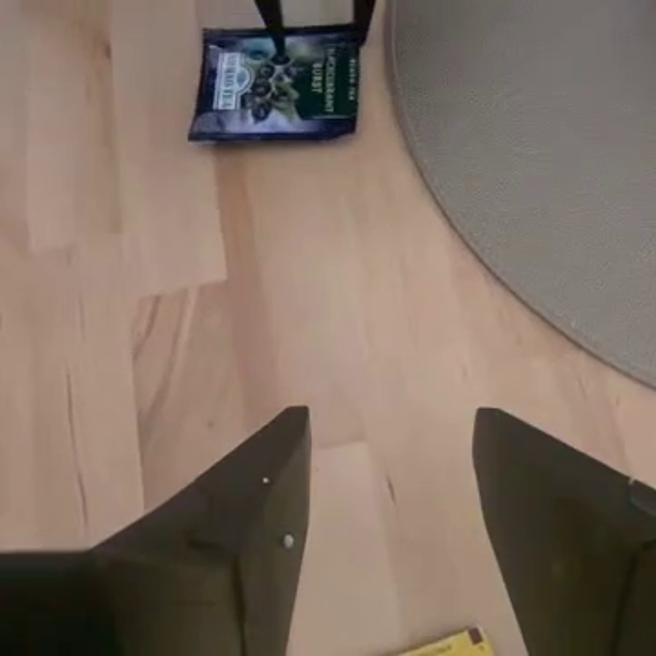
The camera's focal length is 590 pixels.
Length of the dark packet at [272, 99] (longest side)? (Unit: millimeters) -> 76
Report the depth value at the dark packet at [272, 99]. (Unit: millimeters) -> 273
